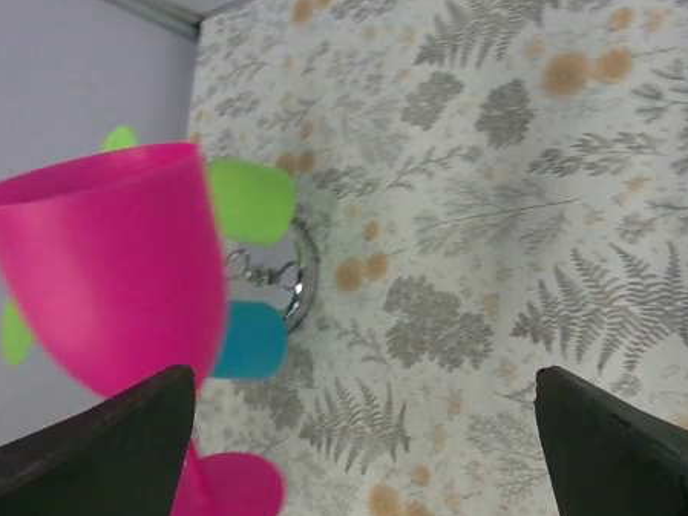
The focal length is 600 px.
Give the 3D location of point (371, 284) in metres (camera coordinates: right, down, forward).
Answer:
(0.029, 0.028, 0.628)

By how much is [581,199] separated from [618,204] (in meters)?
0.030

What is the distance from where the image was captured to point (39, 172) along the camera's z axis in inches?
9.73

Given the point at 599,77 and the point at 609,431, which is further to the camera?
the point at 599,77

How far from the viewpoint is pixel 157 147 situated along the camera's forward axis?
25.5 centimetres

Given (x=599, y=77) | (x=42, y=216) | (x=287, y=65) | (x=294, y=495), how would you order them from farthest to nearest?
(x=287, y=65)
(x=294, y=495)
(x=599, y=77)
(x=42, y=216)

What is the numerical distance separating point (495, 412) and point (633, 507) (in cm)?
43.8

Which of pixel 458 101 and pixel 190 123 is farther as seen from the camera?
pixel 190 123

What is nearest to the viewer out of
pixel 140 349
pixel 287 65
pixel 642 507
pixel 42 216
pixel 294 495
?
pixel 642 507

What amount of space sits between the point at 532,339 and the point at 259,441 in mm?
375

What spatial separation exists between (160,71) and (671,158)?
78.3 cm

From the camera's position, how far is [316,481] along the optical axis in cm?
64.3

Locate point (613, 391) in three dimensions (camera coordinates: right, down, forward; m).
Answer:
(0.205, 0.101, 0.442)

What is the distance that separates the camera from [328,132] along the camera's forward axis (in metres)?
0.709

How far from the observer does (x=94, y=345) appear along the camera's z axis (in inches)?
8.11

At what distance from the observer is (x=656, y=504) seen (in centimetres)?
8.1

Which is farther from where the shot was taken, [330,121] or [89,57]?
[89,57]

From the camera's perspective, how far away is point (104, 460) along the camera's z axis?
0.097 metres

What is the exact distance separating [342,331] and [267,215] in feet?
0.493

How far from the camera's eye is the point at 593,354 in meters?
0.457

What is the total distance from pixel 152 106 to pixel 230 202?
0.471 metres

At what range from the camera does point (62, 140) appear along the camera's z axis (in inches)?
34.29

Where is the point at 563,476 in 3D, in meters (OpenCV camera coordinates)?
(0.047, 0.047, 0.122)
